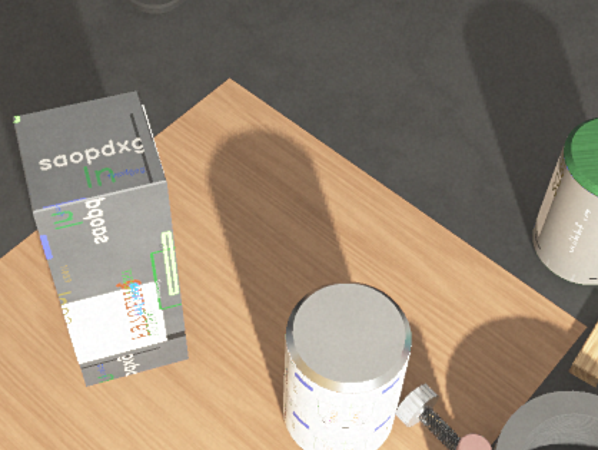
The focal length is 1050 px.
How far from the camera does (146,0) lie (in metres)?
0.906

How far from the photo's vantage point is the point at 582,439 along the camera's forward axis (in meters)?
0.681

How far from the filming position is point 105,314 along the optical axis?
642 millimetres

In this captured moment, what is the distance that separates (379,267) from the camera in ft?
2.523

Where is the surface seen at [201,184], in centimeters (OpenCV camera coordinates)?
(-7.6, -3.1, 80.7)

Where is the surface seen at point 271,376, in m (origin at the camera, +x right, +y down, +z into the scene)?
(-0.019, 0.103, 0.717)

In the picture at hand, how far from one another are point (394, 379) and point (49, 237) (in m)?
0.209

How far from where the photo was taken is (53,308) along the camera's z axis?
742 millimetres

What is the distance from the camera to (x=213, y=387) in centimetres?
71.1

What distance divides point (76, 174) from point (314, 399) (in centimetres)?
19.0

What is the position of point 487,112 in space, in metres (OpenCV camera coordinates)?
(0.155, -0.092, 0.857)

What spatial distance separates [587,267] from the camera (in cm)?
74.2

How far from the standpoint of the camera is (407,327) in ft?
2.026

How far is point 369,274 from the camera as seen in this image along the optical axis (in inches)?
30.12
